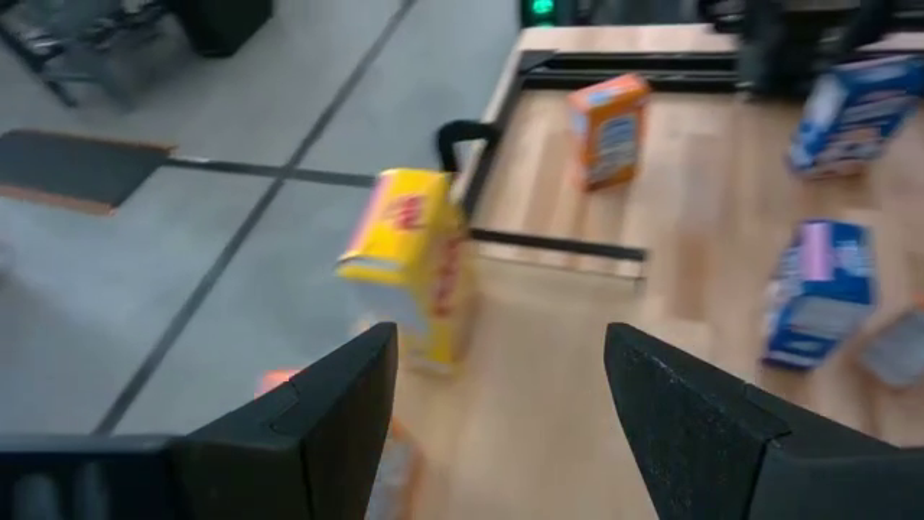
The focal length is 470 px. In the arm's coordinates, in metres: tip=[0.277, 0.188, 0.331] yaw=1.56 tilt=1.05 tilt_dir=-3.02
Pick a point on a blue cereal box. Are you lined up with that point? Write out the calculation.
Blue cereal box: pixel (823, 283)
Going straight down, the gripper lands: below the picture
Gap right in the picture: about 0.204 m
Gap up in the picture: about 0.146 m
Picture right, in the arm's axes = (cos(yaw), sin(yaw)) = (cos(1.56), sin(1.56)) = (0.011, 1.000)
Picture up, in the arm's axes = (-sin(yaw), cos(yaw)) = (-1.000, 0.011)
Move = gap right * picture right + gap up * picture up = 0.204 * (0.011, 1.000) + 0.146 * (-1.000, 0.011) = (-0.144, 0.206) m
Goal = tip + move = (0.277, 0.188) + (-0.144, 0.206) = (0.133, 0.394) m
Distance to move = sqrt((-0.144)^2 + 0.206^2) = 0.251 m
Lined up (within 0.02 m)? 0.251 >= 0.02, so no
